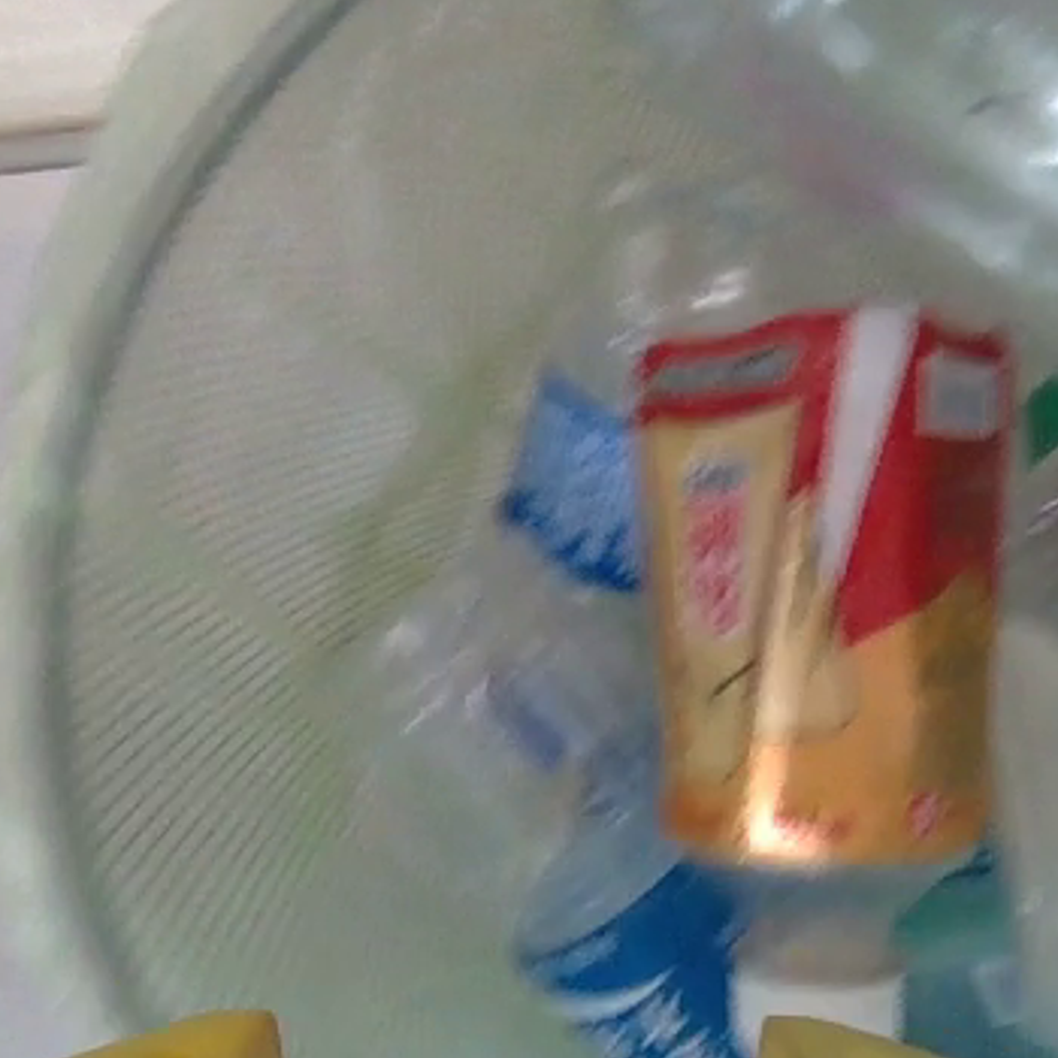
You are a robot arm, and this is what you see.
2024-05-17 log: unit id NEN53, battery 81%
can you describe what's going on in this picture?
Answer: it's a blurry look down into a pale, round mesh bin filled with what look like empty plastic bottles. one with a red and gold label stands out, and there are blue and green labels around it. two yellow gripper tips show at the bottom edge.
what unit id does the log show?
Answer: the log shows unit id NEN53.
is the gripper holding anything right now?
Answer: nothing that i can see
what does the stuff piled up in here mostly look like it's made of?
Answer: clear plastic
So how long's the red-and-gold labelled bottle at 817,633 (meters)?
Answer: 0.090 m.
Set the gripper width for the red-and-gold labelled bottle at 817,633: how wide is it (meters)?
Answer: 0.058 m.
